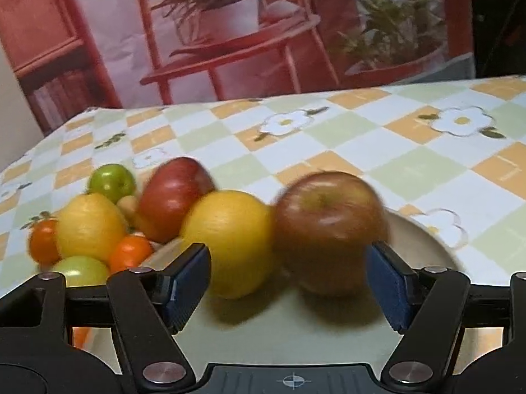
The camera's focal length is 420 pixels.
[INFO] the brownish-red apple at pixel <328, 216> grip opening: 5.6 centimetres
